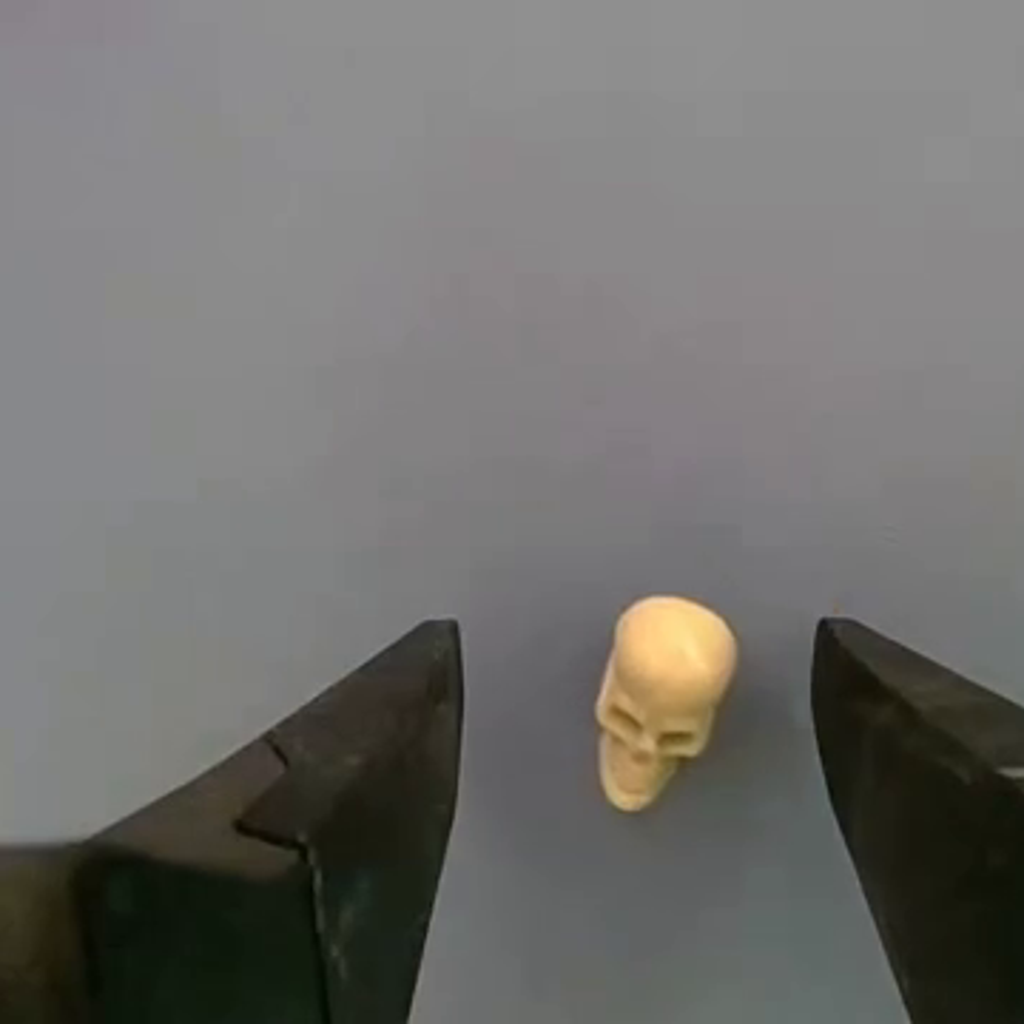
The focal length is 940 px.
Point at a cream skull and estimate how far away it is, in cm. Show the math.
Position in the image: (669, 664)
Opposite edges: (621, 809), (690, 601)
Size in pixels = √((690 − 621)² + (809 − 601)²) = 219 px
True size ≈ 2.6 cm
Depth = focal length × true size / size in pixels = 940 × 2.6 / 219 = 11.2 cm
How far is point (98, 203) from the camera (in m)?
0.12
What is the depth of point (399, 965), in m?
0.08
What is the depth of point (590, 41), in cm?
12.2
